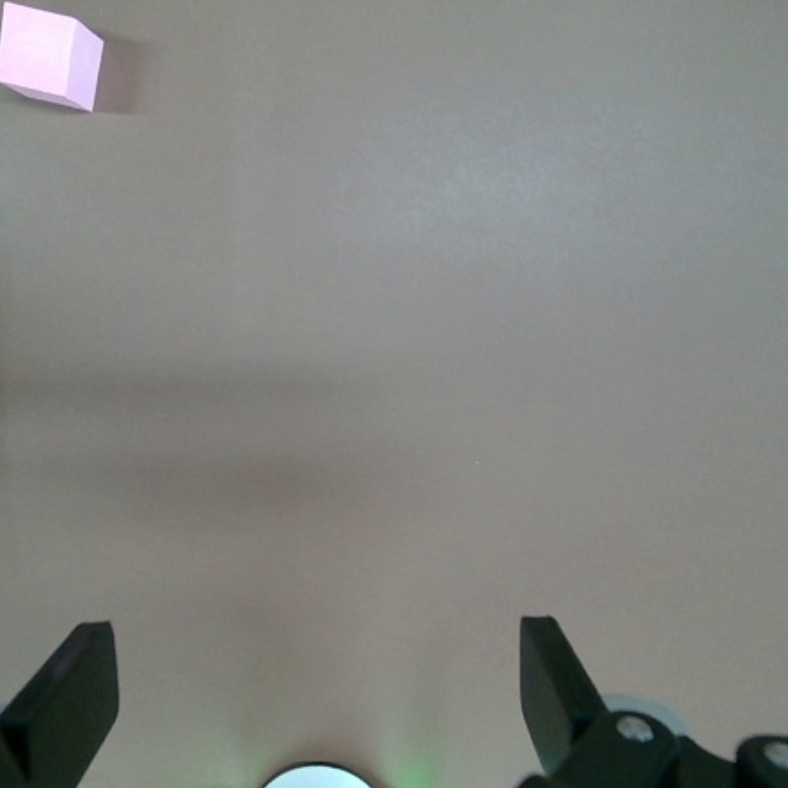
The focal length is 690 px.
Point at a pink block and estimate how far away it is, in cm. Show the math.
Position in the image: (50, 54)
Edge pixels: (39, 98), (58, 15)
Apparent size = √((58 - 39)² + (98 - 15)²) = 85 px
Physical size ≈ 6.7 cm
Depth = focal length × physical size / apparent size = 690 × 6.7 / 85 = 54.4 cm
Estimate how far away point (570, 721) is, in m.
0.11
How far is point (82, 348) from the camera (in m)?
0.66
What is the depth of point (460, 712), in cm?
71.6
